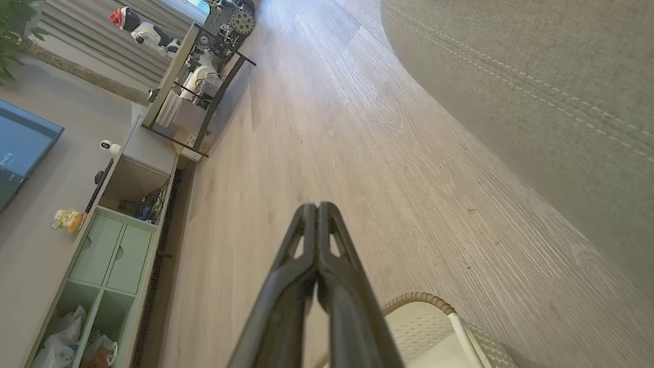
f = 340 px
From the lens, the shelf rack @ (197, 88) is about 275 cm away.
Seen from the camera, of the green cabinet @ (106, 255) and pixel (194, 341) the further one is the green cabinet @ (106, 255).
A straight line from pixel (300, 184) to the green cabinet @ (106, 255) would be 113 cm long.
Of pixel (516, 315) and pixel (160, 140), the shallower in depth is pixel (516, 315).
